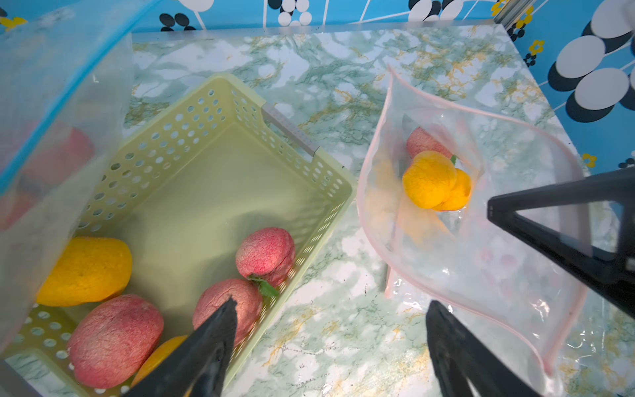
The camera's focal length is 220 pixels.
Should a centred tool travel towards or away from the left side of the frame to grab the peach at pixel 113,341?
towards
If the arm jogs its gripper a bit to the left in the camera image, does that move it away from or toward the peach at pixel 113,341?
toward
